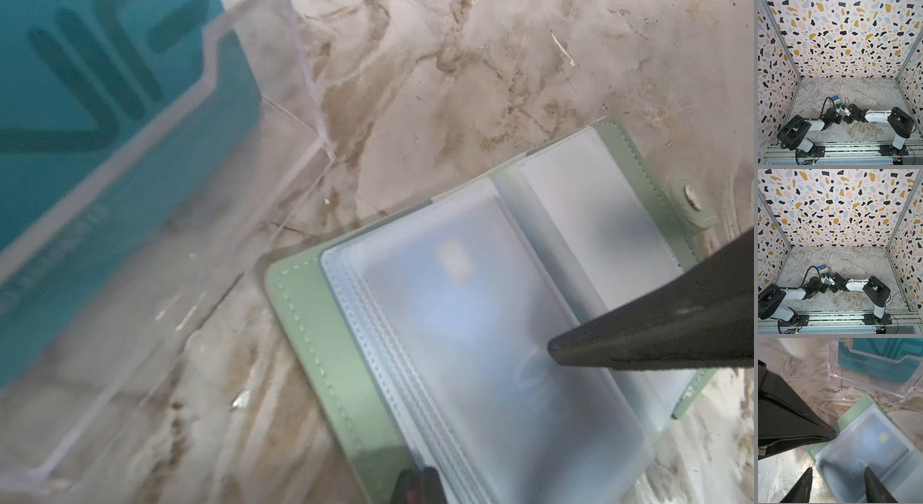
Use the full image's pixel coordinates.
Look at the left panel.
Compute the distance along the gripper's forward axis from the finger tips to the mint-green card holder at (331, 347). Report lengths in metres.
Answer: 0.020 m
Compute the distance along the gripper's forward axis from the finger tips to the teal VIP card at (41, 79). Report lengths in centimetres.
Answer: 1.1 cm
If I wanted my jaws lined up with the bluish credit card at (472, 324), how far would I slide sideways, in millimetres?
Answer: right: 17 mm
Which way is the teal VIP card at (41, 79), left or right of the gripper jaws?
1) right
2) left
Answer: 2)
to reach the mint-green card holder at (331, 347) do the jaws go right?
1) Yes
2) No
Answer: 2)
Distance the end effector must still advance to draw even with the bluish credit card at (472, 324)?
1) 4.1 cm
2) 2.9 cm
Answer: 2)
